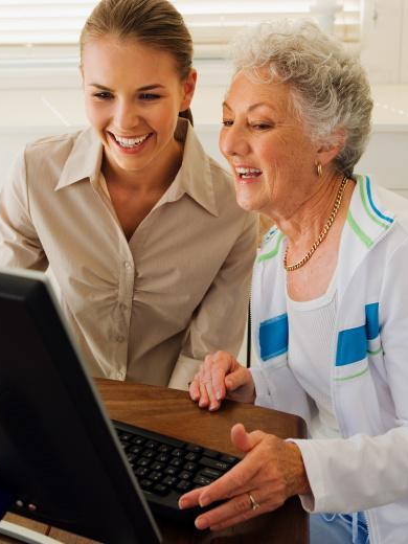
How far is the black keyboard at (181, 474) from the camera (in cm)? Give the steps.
Opposite edges: (113, 423), (239, 460)
True span ≈ 16.2 cm
Span in pixels = √((239 - 113)² + (460 - 423)²) = 131 px
Focal length ≈ 760 px
Distance from the camera = focal length × true span / span in pixels = 760 × 16.2 / 131 = 94.0 cm
